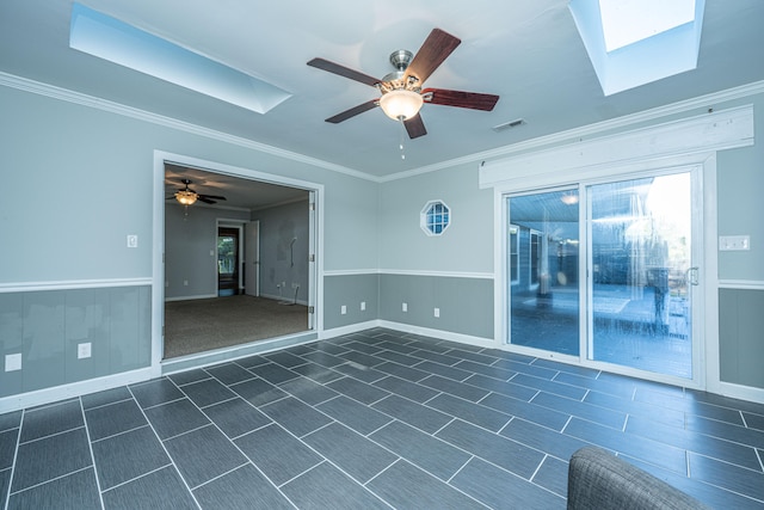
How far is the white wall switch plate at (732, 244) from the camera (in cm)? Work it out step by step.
Edge pixels: (718, 243), (750, 243)
True size ≈ 26.6 cm
Apparent size = 750 - 718 = 32 px
Focal length ≈ 320 px
Depth = focal length · true size / apparent size = 320 · 26.6 / 32 = 266.0 cm
